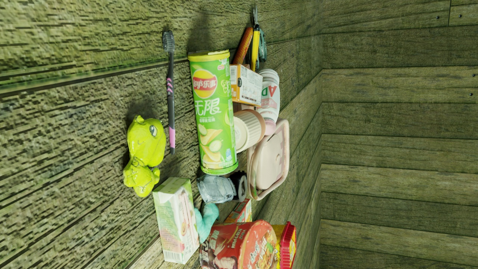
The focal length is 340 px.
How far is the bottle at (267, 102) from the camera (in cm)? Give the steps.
Edge pixels: (269, 68), (267, 135)
Physical size across the line of sight ~ 17.3 cm
Apparent size = sqrt((269 - 267)**2 + (135 - 68)**2) = 67 px
Depth = focal length * physical size / apparent size = 340 * 17.3 / 67 = 87.8 cm
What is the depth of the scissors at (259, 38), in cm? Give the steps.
Edge pixels: (255, 5), (255, 71)
Physical size across the line of sight ~ 17.5 cm
Apparent size = 71 - 5 = 66 px
Depth = focal length * physical size / apparent size = 340 * 17.5 / 66 = 90.2 cm
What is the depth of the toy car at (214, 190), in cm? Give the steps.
Edge pixels: (198, 188), (235, 188)
Physical size across the line of sight ~ 7.2 cm
Apparent size = 235 - 198 = 37 px
Depth = focal length * physical size / apparent size = 340 * 7.2 / 37 = 66.2 cm
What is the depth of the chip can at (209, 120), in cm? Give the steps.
Edge pixels: (208, 50), (217, 175)
Physical size across the line of sight ~ 22.2 cm
Apparent size = sqrt((217 - 208)**2 + (175 - 50)**2) = 125 px
Depth = focal length * physical size / apparent size = 340 * 22.2 / 125 = 60.4 cm
